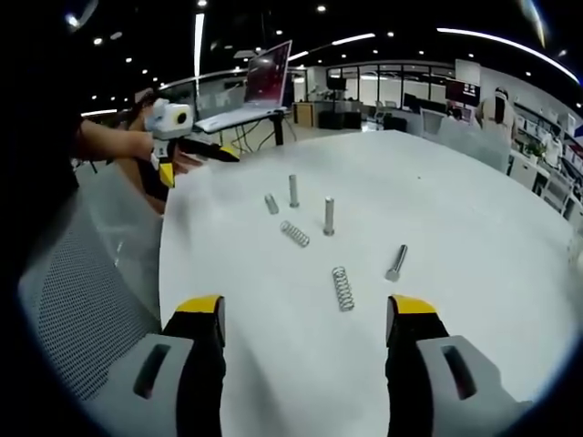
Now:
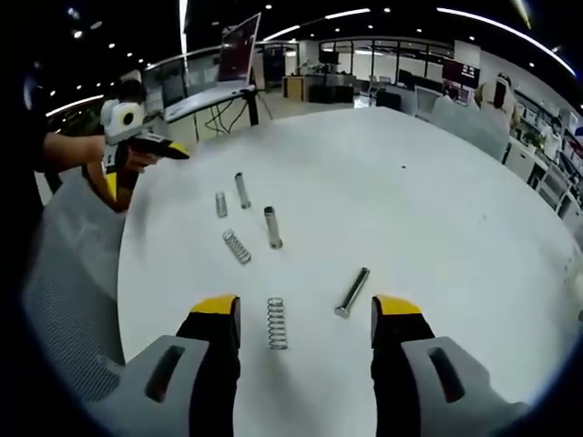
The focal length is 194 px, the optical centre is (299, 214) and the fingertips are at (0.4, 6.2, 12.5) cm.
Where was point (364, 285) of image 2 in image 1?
[404, 257]
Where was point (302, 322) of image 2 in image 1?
[361, 286]
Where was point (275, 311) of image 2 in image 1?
[338, 279]
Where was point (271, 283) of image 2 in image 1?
[330, 259]
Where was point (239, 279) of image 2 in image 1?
[301, 257]
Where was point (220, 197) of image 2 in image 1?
[269, 198]
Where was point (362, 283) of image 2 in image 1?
[403, 255]
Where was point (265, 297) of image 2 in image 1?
[327, 269]
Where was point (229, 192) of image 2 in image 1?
[276, 195]
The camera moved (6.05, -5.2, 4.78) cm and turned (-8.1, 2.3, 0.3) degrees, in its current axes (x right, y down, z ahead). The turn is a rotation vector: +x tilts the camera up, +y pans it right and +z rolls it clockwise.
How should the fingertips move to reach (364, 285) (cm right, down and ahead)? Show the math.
Same point in image 1: (404, 257)
Lens distortion: large, but it has little effect on this depth
Corrected for the turn = (404, 257) rotated by (8.1, -2.3, -0.3) degrees = (392, 228)
Parallax in y = 228 - 285 = -57 px
Pixels from centre = 228 - 214 = 14 px
Depth = (focal length * move down - pixels from centre * move ahead) / parallax = (194 * (-5.2) - 14 * 4.78) / (-57) = (-1008.8 - 66.92) / (-57) = -1075.72 / (-57) = 18.9 cm
Right of the camera: about 6.9 cm
Down from the camera: about 7.5 cm
Offset = (right, down, depth) - fingertips = (6.9, 7.5, 18.9) - (0.4, 6.2, 12.5) = (6.5, 1.3, 6.4) cm
Between the fingers? no
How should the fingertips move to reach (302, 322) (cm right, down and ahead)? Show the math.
Same point in image 1: (361, 286)
Lens distortion: too large to triangulate
Estimated depth: about 16.6 cm
Right of the camera: about 0.3 cm
Down from the camera: about 10.4 cm
Offset = (right, down, depth) - fingertips = (0.3, 10.4, 16.6) - (0.4, 6.2, 12.5) = (-0.1, 4.2, 4.1) cm
Between the fingers? no
